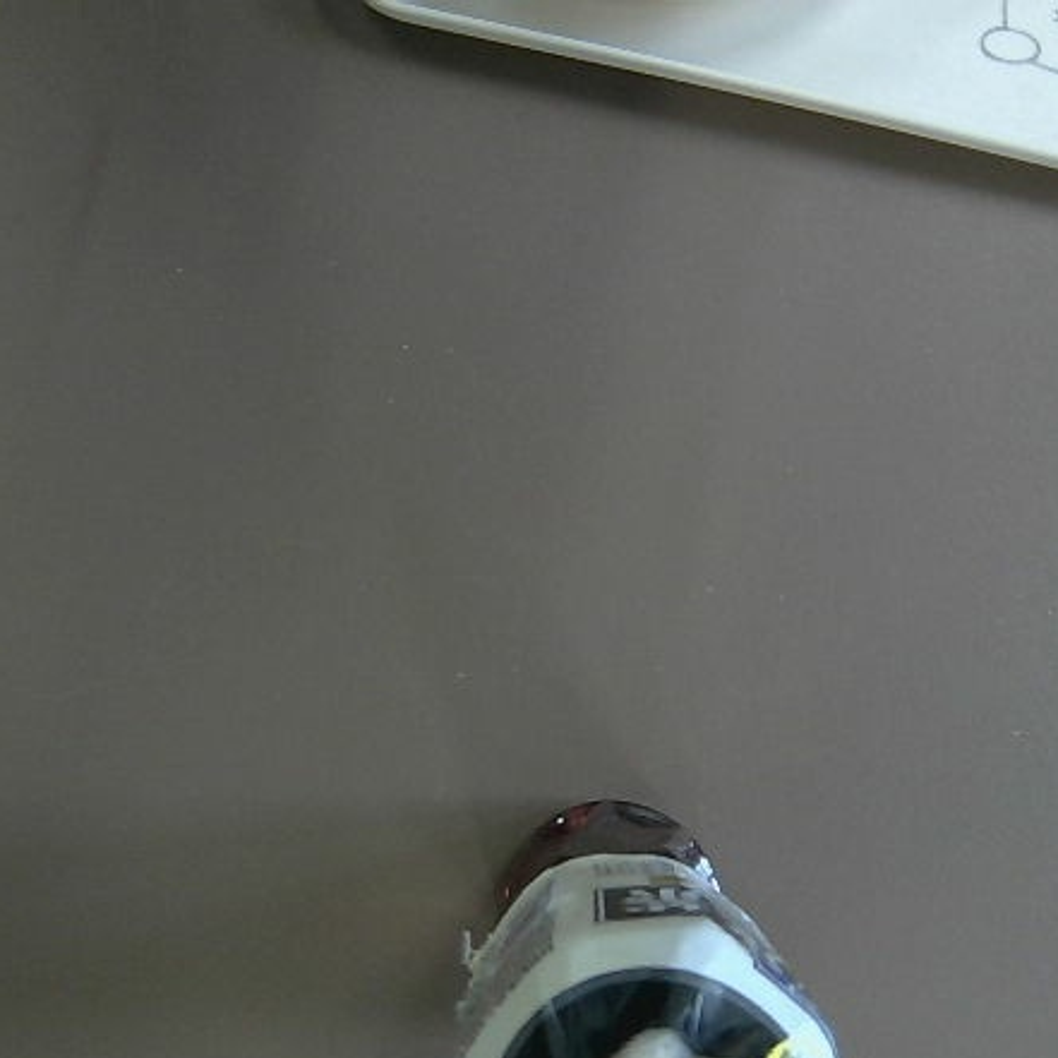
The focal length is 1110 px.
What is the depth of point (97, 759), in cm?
34.2
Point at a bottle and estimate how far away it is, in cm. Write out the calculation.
Position in the image: (615, 922)
Edge pixels: (471, 976), (790, 976)
Size in pixels = 790 - 471 = 319 px
Real size: about 6.4 cm
Distance = focal length * real size / size in pixels = 1110 * 6.4 / 319 = 22.3 cm
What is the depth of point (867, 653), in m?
0.344
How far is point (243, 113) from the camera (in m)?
0.362
